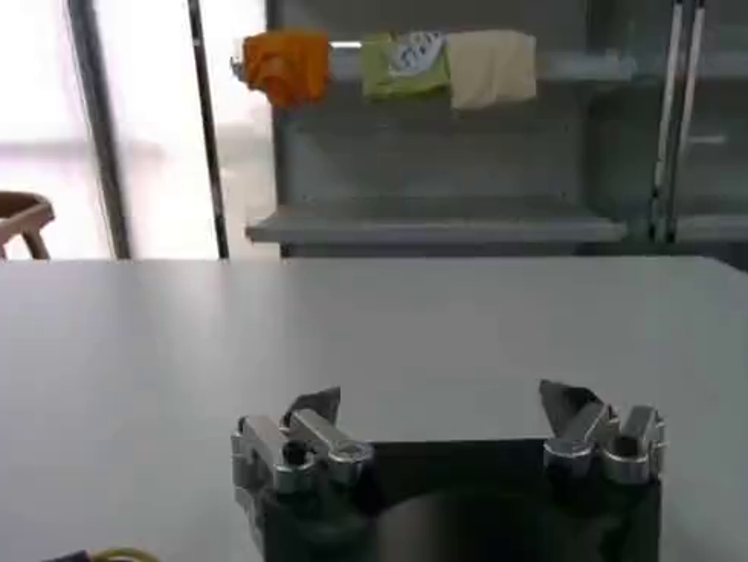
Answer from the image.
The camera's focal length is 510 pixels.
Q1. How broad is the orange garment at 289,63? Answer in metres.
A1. 0.184 m

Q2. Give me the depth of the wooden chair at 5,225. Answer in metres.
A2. 1.348 m

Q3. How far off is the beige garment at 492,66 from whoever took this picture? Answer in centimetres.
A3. 109.0 cm

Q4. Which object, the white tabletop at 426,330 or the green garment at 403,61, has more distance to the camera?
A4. the green garment

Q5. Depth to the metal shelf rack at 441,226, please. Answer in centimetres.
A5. 118.9 cm

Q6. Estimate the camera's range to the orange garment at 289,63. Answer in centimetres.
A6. 108.0 cm

